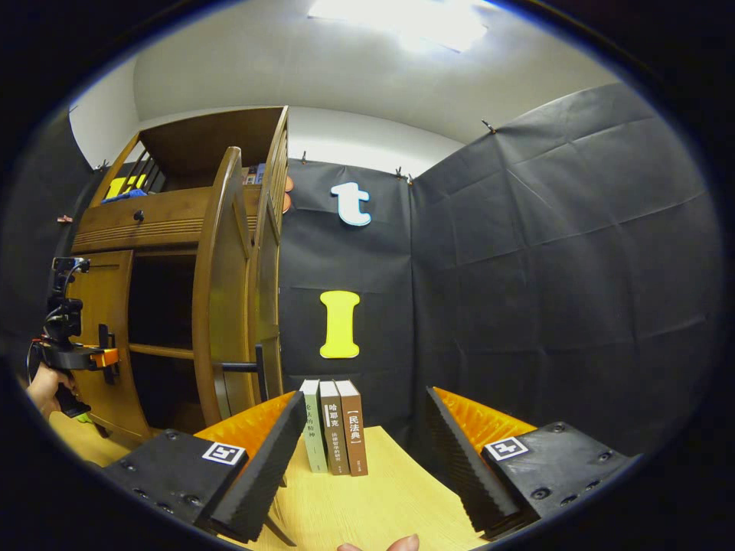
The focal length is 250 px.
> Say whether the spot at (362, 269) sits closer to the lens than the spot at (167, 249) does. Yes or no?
no
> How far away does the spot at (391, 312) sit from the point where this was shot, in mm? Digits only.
1144
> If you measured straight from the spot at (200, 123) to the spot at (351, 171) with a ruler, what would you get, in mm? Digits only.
912
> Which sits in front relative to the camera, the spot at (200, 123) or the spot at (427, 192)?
spot at (200, 123)
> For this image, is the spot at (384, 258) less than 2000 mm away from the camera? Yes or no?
yes
